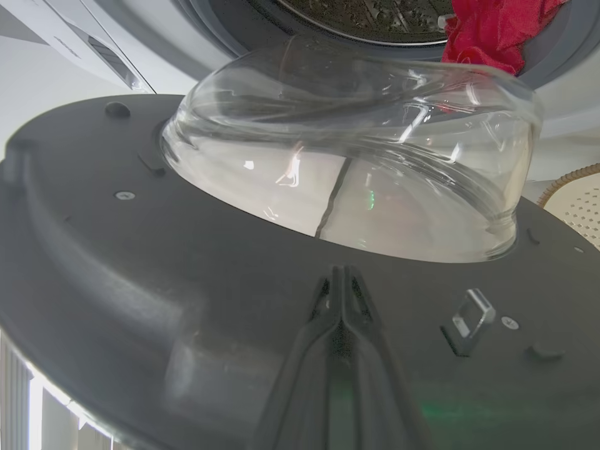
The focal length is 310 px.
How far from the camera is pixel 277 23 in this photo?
331 mm

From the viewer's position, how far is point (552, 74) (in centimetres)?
22.4

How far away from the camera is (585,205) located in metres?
0.370

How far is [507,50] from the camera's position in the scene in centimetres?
25.9

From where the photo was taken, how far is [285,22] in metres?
0.339

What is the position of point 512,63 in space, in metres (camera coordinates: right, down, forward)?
(0.194, -0.148, 0.256)

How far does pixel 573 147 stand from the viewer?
12.73 inches

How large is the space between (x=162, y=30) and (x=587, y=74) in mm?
350

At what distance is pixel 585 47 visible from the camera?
18.1 centimetres

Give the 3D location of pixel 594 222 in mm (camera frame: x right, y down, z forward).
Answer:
(410, -3, 378)

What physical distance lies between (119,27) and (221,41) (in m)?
0.090

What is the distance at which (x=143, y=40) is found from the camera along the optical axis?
29.5 cm

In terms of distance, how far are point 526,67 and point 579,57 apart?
0.059 meters

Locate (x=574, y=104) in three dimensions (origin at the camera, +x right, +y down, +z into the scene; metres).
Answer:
(0.256, -0.114, 0.255)

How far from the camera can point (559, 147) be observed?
0.334 metres

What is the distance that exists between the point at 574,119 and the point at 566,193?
0.454 ft
